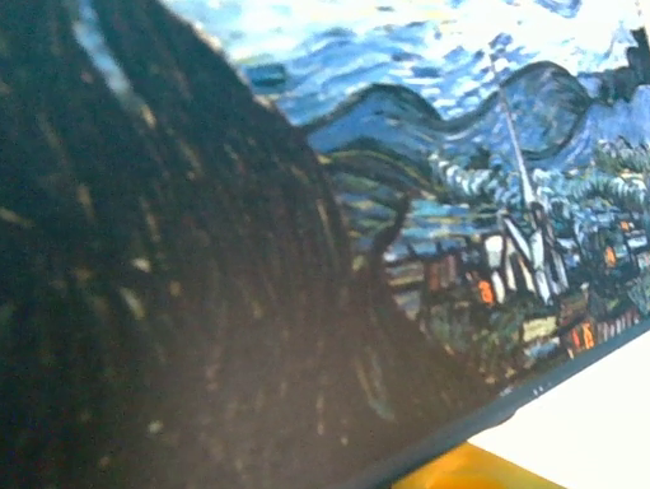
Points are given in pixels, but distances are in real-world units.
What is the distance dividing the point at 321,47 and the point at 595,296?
0.06m

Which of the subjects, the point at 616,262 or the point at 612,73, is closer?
the point at 616,262

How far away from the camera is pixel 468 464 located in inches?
2.66

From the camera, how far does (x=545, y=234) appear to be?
0.07 metres

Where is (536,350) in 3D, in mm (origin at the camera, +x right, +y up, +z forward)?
(30, -15, 68)

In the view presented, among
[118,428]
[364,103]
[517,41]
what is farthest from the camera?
[517,41]

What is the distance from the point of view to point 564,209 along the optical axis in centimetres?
7.9

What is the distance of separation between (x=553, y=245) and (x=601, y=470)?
27.9cm

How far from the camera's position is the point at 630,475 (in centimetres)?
30.8

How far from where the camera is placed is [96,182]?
0.05m

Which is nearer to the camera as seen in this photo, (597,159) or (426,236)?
(426,236)

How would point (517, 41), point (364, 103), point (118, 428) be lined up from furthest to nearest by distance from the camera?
point (517, 41), point (364, 103), point (118, 428)

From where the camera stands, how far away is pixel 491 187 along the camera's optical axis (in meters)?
0.07

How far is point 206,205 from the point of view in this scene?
5.3 cm

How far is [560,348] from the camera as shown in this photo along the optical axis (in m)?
0.07

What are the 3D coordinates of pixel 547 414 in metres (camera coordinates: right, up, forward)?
(0.115, -0.088, 0.245)

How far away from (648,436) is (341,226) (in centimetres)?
37.7

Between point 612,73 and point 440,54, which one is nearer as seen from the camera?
point 440,54

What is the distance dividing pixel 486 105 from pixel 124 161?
5.6 cm

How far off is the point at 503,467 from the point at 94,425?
0.178ft

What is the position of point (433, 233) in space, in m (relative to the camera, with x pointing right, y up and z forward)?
(0.015, 0.001, 0.068)

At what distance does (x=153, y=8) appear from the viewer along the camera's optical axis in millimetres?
52
